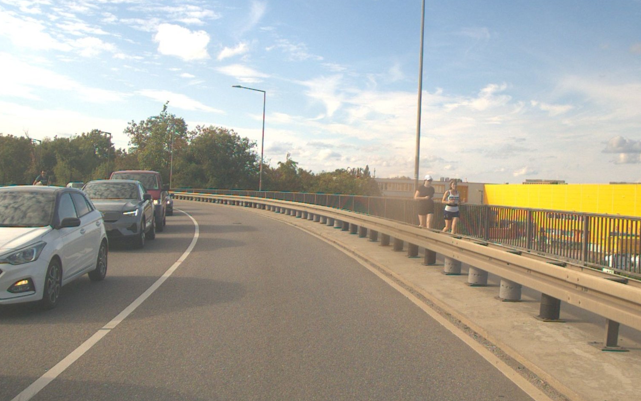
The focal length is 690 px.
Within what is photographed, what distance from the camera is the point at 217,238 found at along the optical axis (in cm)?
1995

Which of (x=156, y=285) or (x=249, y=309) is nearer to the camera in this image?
(x=249, y=309)

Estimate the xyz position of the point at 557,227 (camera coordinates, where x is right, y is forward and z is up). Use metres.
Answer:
(4.72, 13.75, -0.51)

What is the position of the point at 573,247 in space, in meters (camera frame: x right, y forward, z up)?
(4.79, 13.03, -0.84)

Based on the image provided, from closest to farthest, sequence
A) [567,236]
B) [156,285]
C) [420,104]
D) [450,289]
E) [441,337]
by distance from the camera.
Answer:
[441,337]
[450,289]
[156,285]
[567,236]
[420,104]

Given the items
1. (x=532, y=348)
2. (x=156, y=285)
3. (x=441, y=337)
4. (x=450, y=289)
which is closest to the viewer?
(x=532, y=348)

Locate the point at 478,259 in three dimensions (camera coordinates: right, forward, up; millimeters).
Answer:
(2132, 9306, -752)

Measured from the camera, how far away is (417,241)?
12624 millimetres

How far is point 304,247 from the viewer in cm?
1721

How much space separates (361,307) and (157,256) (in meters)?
7.34

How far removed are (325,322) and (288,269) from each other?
16.2 ft

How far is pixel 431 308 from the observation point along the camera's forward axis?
876cm

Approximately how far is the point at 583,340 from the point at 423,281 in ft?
14.3

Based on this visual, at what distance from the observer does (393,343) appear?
22.2 ft

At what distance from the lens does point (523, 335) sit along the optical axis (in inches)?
269

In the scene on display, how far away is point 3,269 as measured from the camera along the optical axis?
7.93 meters

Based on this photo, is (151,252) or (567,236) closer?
(567,236)

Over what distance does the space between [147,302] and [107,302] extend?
1.70 ft

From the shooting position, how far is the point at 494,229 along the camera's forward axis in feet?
56.0

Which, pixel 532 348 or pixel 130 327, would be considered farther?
pixel 130 327

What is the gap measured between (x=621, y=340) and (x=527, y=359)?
1082 millimetres

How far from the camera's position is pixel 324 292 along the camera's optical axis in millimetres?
9971

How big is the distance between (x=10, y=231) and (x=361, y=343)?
15.4 ft
